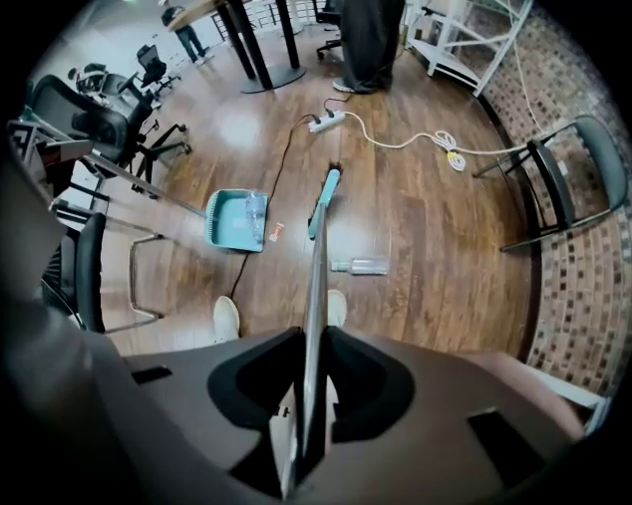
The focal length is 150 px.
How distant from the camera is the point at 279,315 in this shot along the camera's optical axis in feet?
1.870

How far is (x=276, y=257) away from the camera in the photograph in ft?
1.961

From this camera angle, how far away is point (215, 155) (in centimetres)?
70.3

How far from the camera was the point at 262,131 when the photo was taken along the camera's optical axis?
0.689m

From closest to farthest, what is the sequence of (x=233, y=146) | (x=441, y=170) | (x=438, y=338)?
(x=438, y=338), (x=441, y=170), (x=233, y=146)

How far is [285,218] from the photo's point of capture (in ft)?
2.012

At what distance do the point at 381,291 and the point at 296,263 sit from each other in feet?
1.147

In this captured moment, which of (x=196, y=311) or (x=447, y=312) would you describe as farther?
(x=196, y=311)

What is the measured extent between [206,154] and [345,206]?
91.2 cm

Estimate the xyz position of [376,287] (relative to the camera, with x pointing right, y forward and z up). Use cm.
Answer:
(23.3, 55.1, -13.5)

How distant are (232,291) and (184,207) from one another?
57.8 cm

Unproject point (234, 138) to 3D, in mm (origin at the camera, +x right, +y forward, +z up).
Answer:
(-486, 704, 679)

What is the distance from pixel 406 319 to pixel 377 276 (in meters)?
0.219

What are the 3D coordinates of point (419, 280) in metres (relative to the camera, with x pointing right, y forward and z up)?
(0.420, 0.538, -0.115)

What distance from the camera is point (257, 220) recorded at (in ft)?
1.970

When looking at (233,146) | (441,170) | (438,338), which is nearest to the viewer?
(438,338)

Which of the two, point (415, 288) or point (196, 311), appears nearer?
point (415, 288)

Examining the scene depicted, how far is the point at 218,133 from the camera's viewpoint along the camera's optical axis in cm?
72.9

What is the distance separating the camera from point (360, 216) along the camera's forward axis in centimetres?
58.7

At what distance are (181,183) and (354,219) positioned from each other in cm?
105.0

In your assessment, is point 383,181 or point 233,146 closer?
point 383,181

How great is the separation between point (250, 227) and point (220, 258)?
0.679 feet

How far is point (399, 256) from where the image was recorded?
556 mm
